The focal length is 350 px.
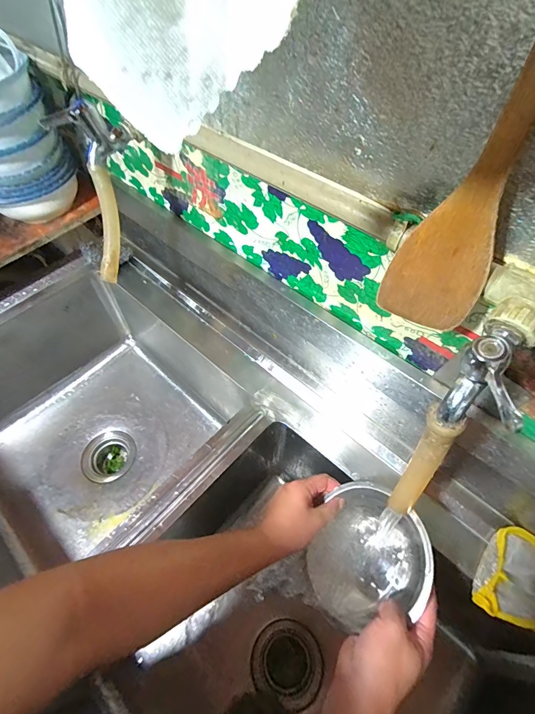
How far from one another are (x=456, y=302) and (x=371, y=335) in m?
0.176

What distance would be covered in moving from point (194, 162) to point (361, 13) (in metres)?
0.305

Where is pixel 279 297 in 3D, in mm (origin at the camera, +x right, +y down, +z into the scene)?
(19, -89, 529)

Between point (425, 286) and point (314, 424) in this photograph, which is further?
point (314, 424)

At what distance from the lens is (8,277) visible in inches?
28.20

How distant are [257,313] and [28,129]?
493mm

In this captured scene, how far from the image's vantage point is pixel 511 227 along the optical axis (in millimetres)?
282

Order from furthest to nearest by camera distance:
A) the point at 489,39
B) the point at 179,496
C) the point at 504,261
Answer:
the point at 179,496 > the point at 504,261 > the point at 489,39

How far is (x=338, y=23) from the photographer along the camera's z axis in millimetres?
278

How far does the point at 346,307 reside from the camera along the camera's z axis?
48.3 cm

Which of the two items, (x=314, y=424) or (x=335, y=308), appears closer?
(x=335, y=308)

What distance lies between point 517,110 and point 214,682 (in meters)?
0.768

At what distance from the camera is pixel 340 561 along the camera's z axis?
1.447ft

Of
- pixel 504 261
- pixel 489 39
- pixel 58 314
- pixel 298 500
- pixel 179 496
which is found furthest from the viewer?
pixel 58 314

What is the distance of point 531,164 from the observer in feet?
0.818

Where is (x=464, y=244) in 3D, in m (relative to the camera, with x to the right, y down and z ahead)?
(0.156, -0.089, 0.280)

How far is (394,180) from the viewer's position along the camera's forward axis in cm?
32.4

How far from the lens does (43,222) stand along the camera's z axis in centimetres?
74.0

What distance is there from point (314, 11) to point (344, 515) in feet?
1.708

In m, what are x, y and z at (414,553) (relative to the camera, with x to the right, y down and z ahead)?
(0.170, 0.228, 0.409)

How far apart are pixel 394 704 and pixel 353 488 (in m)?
0.198

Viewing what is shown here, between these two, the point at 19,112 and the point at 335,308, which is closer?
the point at 335,308

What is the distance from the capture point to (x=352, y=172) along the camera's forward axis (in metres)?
0.351
